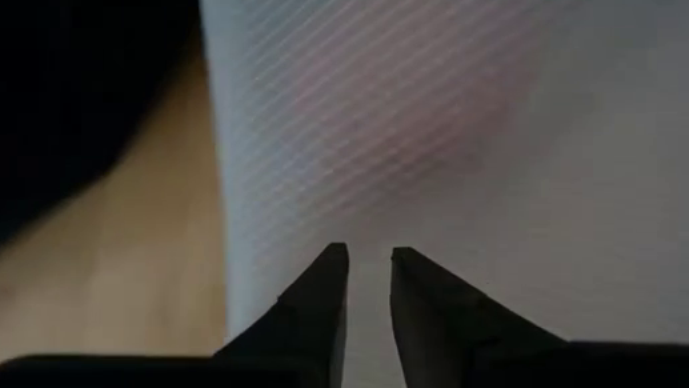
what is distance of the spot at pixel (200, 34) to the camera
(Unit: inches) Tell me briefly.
About 7.0 in from the camera.
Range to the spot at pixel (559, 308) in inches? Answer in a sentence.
It's roughly 4.8 in from the lens.
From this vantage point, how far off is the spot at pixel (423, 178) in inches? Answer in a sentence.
That's 5.5 in.
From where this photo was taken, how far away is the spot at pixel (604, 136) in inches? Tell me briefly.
Approximately 5.1 in.
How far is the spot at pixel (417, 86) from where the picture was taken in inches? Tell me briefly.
Roughly 5.8 in.
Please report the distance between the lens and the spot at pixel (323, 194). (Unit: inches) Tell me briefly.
Looks like 5.8 in.
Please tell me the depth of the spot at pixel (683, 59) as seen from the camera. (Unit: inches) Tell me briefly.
5.0 in, roughly.
